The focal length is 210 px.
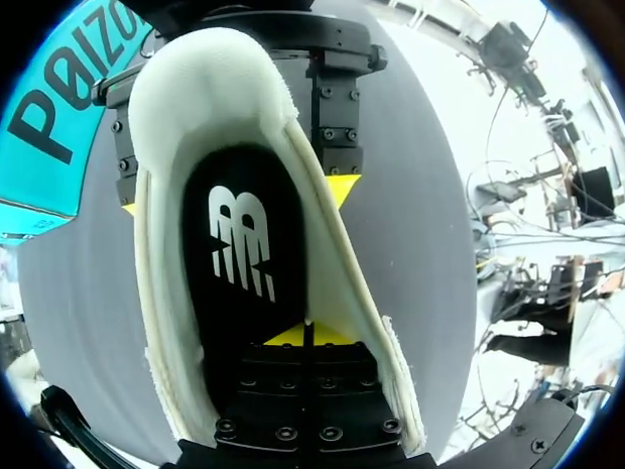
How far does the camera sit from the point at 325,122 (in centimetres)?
8.8

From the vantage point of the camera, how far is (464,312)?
16.3 cm

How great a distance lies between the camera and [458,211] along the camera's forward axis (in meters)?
0.17

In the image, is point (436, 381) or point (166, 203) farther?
point (436, 381)

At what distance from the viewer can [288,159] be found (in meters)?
0.07

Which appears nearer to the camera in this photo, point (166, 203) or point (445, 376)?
point (166, 203)

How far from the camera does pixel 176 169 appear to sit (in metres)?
0.08

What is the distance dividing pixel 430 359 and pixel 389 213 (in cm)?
14.4

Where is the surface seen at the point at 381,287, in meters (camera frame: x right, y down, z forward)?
(0.052, 0.040, 0.150)

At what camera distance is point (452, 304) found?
0.528 feet

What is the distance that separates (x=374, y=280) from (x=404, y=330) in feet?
0.17

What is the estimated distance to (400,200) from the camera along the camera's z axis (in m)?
0.16

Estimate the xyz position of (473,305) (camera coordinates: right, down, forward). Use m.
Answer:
(0.168, 0.072, 0.166)

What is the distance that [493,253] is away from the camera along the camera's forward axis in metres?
0.68

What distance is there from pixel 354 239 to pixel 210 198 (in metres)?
0.10

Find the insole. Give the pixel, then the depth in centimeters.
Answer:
(244, 256), 10.9 centimeters

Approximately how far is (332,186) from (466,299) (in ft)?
0.59

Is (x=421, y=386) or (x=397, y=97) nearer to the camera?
(x=421, y=386)
